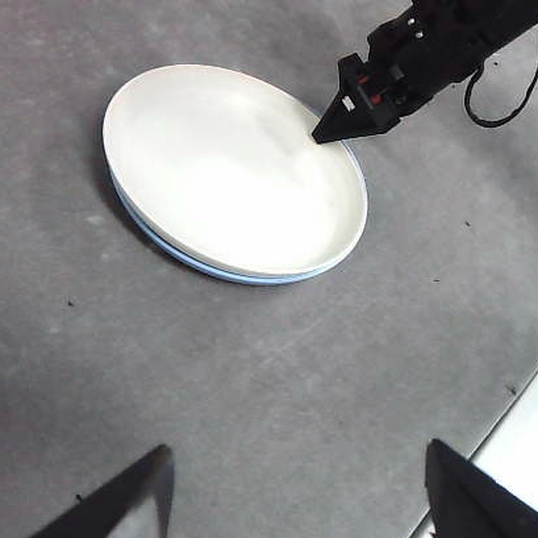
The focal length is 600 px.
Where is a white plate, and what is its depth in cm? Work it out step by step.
Pixel: (228, 171)
Edges: (106, 113), (358, 239)
Span in pixels = sqrt((358 - 106)^2 + (239 - 113)^2) = 282 px
Real span ≈ 20.5 cm
Depth = focal length * real span / span in pixels = 600 * 20.5 / 282 = 43.6 cm
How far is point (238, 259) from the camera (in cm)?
43.5
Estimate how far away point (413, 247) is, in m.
0.510
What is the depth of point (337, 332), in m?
0.443
